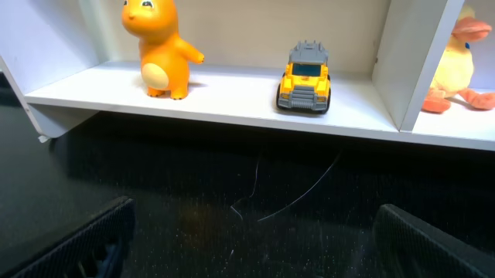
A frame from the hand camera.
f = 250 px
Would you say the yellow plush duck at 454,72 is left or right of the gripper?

right

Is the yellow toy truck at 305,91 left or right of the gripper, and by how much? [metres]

0.057 m to the right

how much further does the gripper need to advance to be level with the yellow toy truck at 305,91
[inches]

~8.2 in

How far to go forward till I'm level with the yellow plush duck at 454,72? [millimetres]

~247 mm

